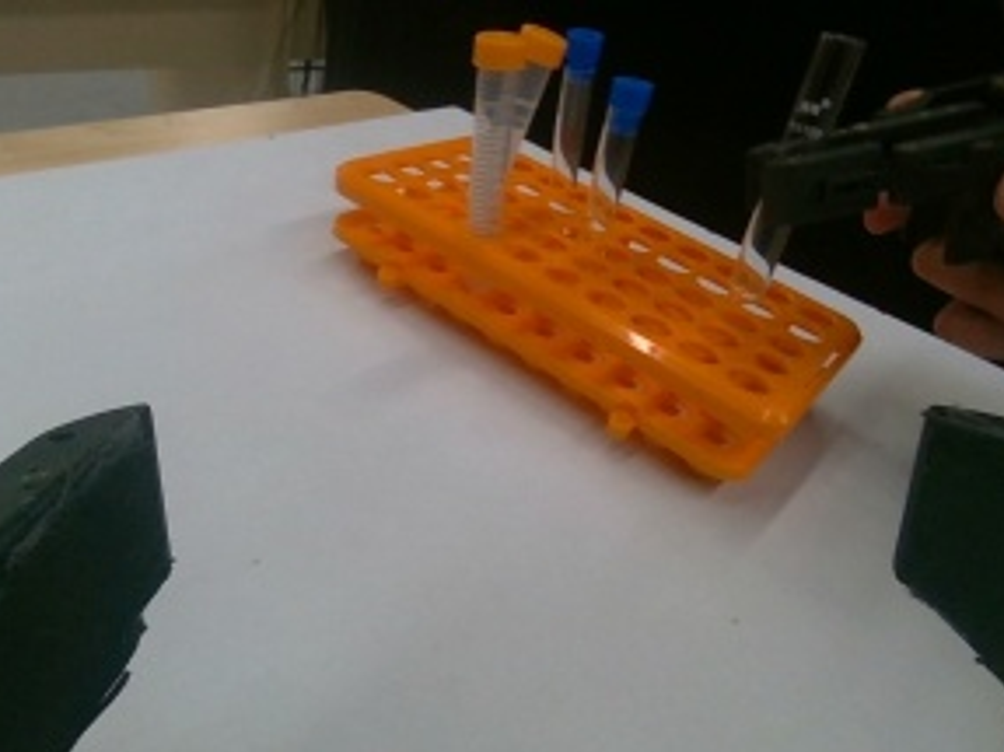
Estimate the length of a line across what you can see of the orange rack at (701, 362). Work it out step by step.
Physical span ≈ 24.1 cm
Edges: (337, 173), (803, 414)
Span in the image = √((803 − 337)² + (414 − 173)²) = 525 px
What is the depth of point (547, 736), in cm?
21.7
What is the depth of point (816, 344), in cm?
33.3
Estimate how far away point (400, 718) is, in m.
0.212
